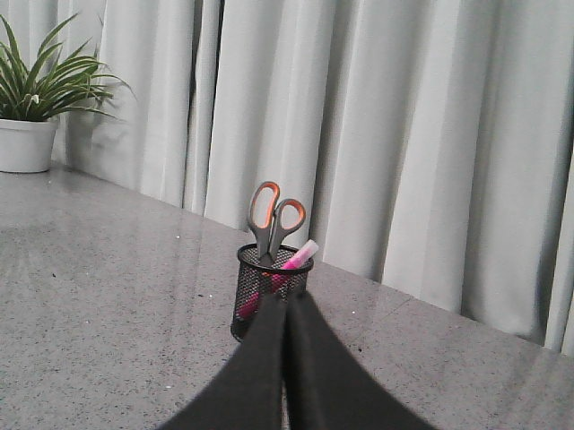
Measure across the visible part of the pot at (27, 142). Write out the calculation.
Physical size: about 12.5 cm
Opposite edges: (27, 172), (29, 121)
Size in the image = sqrt((29 - 27)^2 + (172 - 121)^2) = 51 px
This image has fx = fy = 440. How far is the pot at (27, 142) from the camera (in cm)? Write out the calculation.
Depth = focal length * physical size / size in the image = 440 * 12.5 / 51 = 107.8 cm
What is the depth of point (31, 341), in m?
0.435
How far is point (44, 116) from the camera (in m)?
1.095
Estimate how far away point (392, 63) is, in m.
0.701
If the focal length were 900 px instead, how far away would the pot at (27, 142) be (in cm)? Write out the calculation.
Depth = focal length * physical size / size in the image = 900 * 12.5 / 51 = 220.6 cm
